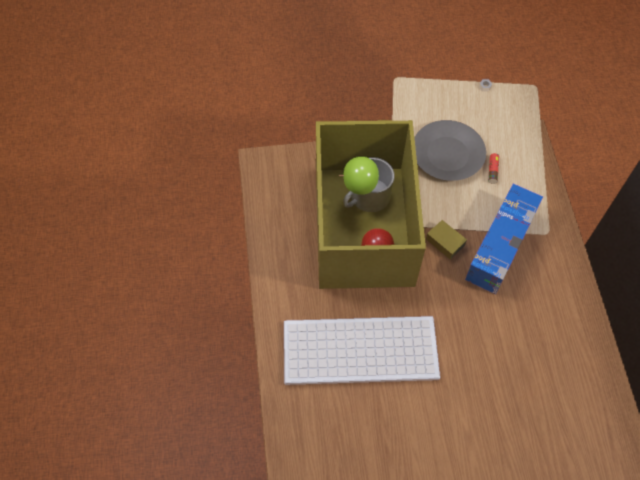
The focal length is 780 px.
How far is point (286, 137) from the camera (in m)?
2.845
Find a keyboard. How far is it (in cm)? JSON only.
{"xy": [360, 350], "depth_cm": 152.4}
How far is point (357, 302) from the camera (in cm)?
159.2
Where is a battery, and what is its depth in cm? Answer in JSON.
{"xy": [493, 168], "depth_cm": 172.4}
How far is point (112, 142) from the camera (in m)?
2.829
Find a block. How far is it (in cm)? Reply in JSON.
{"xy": [446, 239], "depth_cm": 163.0}
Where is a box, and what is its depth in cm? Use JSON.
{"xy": [503, 238], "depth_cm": 158.1}
